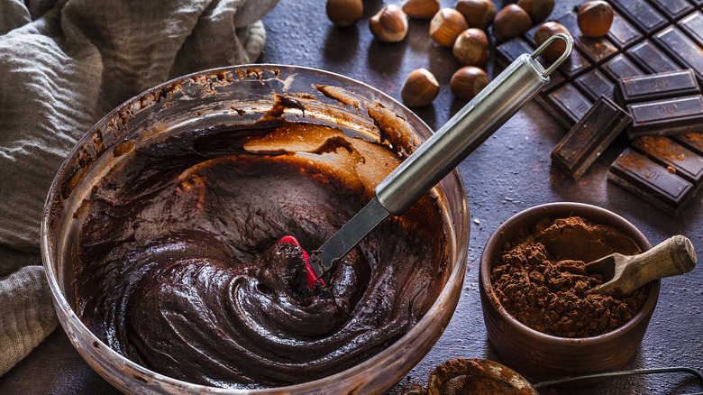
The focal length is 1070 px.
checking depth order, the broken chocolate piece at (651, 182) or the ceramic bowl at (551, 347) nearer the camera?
the ceramic bowl
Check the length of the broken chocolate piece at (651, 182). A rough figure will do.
roughly 5 cm
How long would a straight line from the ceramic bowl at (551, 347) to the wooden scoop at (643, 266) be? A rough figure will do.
roughly 6 cm
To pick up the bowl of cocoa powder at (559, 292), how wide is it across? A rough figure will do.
roughly 9 cm
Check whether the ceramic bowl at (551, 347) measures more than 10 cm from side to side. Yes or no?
no
